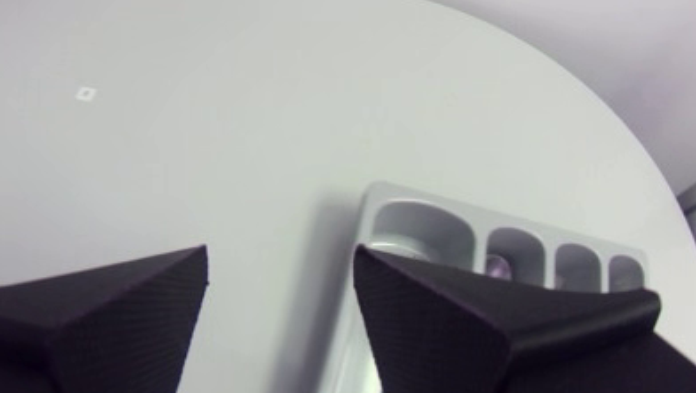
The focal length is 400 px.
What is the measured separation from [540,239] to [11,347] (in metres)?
0.312

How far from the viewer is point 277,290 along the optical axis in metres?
0.286

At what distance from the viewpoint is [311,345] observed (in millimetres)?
275

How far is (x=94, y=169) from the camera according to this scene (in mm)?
288

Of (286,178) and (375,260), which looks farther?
(286,178)

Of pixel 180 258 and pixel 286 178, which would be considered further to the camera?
pixel 286 178

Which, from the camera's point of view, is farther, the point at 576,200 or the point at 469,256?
the point at 576,200

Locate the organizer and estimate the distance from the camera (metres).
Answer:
[432,228], 0.296 metres

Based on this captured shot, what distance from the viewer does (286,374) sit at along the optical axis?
26.2 cm

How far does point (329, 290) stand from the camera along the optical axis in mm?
295

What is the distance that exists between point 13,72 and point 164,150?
0.218 metres

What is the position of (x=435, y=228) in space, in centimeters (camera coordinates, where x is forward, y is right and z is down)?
(29.3, 6.5, 2.4)

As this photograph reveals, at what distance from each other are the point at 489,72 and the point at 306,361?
0.361 metres

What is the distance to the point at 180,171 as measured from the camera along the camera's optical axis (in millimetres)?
307

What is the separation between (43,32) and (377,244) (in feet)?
1.392

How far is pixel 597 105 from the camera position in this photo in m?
0.463

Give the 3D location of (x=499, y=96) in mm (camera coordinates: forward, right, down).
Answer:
(420, 172, -105)

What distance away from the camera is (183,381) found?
243mm
